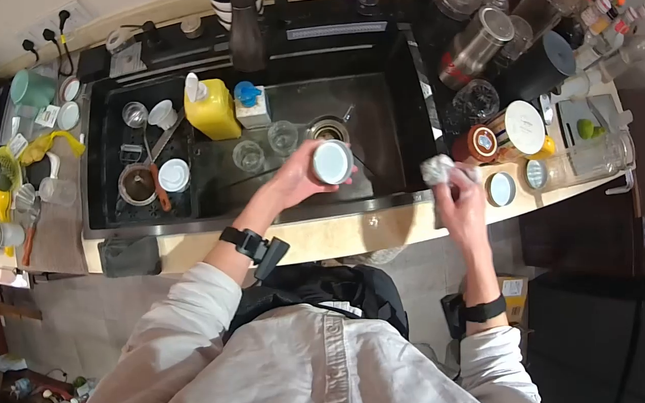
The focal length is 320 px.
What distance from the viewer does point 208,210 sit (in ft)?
2.506

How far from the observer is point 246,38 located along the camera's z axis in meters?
0.302

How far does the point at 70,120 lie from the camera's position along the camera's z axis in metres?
0.492

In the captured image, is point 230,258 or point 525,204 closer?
point 230,258

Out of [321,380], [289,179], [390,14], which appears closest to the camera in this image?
[321,380]

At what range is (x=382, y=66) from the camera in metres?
0.685

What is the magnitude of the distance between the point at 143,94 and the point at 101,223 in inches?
12.20

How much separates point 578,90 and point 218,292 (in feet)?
2.893

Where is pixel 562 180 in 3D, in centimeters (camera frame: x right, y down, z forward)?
(56.4, -2.3, 57.6)

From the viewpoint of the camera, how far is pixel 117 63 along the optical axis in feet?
1.699

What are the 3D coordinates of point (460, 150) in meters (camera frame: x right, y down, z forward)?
(0.278, -0.093, 0.580)

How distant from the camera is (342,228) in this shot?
1.832 ft

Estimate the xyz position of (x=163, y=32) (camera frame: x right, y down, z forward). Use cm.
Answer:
(-30.9, -32.6, 49.3)

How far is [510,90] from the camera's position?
472mm

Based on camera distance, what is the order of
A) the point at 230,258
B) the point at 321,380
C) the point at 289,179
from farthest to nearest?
the point at 289,179 > the point at 230,258 > the point at 321,380

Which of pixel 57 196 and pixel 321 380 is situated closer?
pixel 321 380

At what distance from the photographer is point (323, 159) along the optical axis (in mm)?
481

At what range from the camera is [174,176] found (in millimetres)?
583

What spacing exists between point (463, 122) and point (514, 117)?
107 millimetres

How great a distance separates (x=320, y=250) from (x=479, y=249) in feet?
0.887

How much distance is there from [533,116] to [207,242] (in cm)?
65.5

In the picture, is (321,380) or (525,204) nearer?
(321,380)

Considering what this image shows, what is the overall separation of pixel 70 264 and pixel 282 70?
670 mm
